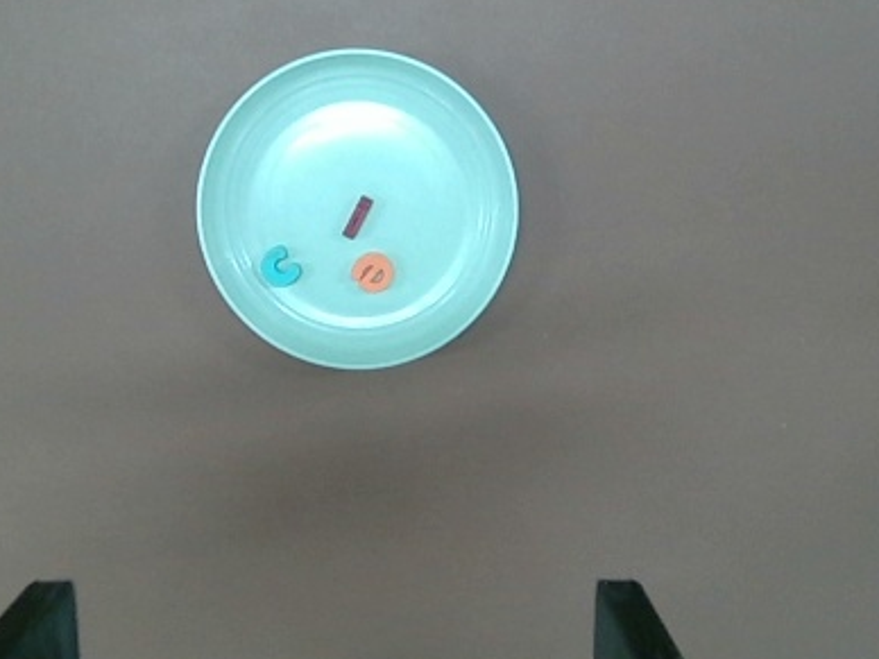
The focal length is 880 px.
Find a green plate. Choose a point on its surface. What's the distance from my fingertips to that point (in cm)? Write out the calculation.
Where the fingertips would meet: at (339, 599), depth ≈ 16.4 cm
Green plate: at (436, 148), depth ≈ 55.6 cm
Ahead = object depth - fingertip depth = 55.6 - 16.4 = 39.2 cm
Right of the fingertips ≈ 3.7 cm
Down from the fingertips ≈ -13.8 cm
Total distance = √(ahead² + right² + down²) = √(39.2² + 3.7² + (-13.8)²) = 41.7 cm
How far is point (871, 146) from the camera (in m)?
0.573
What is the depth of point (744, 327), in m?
0.585
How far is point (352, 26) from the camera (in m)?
0.550
